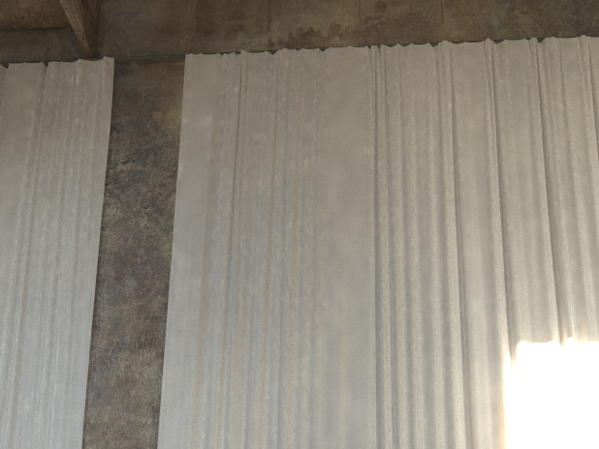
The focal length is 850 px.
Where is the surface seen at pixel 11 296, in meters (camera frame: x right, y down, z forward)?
(-3.59, 0.89, 10.61)

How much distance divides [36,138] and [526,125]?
640cm

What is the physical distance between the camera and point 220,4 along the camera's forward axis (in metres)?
12.7

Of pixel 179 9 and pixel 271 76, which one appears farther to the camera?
pixel 179 9

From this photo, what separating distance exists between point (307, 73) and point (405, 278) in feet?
10.6

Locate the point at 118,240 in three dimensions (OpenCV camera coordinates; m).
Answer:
(-2.32, 0.21, 11.08)

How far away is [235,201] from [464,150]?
2.97 m

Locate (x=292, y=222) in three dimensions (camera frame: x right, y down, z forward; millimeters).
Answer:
(-90, -20, 10758)

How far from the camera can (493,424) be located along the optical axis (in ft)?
30.9

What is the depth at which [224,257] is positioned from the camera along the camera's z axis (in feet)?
34.8

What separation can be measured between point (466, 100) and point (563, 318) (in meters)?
3.20

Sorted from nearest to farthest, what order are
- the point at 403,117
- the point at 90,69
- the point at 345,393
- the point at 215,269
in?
the point at 345,393, the point at 215,269, the point at 403,117, the point at 90,69

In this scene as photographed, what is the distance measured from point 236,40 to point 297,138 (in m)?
1.95

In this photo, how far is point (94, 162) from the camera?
11462mm

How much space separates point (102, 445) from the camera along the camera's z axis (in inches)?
386

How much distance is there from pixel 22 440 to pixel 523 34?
8.34 m

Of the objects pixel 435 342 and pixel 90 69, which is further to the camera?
pixel 90 69

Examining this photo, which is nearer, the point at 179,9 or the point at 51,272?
the point at 51,272

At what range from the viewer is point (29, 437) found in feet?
31.9

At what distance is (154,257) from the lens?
35.8 feet

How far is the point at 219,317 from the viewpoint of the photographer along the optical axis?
33.6ft

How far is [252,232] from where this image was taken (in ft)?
35.5

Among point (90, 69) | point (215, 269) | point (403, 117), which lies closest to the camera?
point (215, 269)
